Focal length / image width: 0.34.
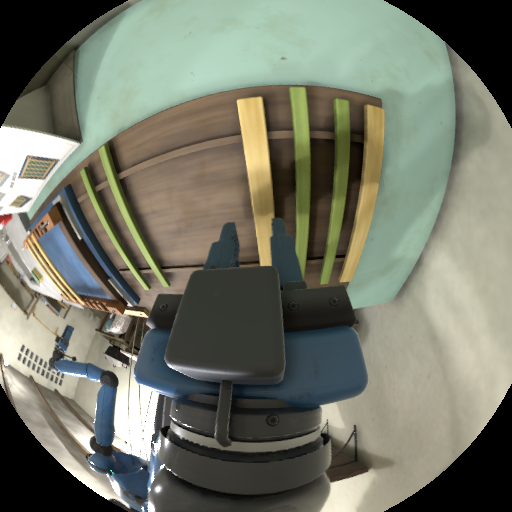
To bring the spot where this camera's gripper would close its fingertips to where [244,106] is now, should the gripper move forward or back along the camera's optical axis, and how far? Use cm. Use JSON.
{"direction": "back", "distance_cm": 5.1}

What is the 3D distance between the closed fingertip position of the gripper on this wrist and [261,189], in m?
0.043

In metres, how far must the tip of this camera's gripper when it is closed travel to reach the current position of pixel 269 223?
0.033

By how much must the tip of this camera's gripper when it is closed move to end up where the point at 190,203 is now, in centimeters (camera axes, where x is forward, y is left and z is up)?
(2.7, 7.5, 4.0)

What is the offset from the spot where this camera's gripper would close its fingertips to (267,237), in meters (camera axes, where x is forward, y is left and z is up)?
(0.037, -0.014, 0.000)

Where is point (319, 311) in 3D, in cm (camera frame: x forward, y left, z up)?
(6.4, -2.6, -2.2)

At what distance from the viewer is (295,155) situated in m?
0.136

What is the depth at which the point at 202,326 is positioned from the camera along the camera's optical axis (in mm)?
42

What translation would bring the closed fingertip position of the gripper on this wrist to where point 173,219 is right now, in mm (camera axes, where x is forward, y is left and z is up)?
(41, 103, 25)

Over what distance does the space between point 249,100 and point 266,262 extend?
0.182 meters

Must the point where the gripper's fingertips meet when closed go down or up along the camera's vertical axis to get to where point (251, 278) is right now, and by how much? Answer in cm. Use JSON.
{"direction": "down", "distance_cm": 2.8}

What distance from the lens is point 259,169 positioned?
0.144 metres

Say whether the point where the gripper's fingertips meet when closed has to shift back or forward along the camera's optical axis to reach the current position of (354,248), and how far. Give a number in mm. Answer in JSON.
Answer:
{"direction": "forward", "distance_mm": 42}

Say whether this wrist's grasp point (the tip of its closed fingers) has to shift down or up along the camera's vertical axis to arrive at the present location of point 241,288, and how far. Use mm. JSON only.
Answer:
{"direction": "down", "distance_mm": 31}

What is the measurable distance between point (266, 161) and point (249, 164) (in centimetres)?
1.6

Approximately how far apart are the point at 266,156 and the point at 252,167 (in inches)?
0.65

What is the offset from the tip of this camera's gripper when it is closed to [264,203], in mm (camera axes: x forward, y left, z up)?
(10, -10, 31)

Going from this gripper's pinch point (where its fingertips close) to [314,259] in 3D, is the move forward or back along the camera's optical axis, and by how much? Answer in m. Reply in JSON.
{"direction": "forward", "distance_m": 0.068}

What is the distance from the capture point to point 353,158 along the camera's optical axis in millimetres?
140

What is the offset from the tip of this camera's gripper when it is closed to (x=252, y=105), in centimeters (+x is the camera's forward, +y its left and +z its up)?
(-5.2, 0.2, 10.4)
